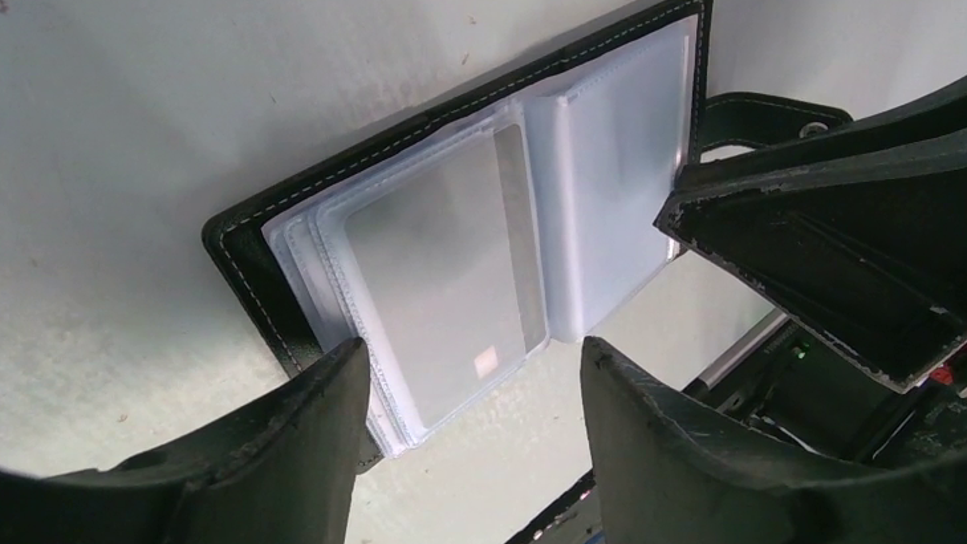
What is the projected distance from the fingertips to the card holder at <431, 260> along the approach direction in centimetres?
2.0 cm
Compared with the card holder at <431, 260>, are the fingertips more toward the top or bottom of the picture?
bottom
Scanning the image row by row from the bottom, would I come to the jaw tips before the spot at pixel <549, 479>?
no
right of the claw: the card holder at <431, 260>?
no
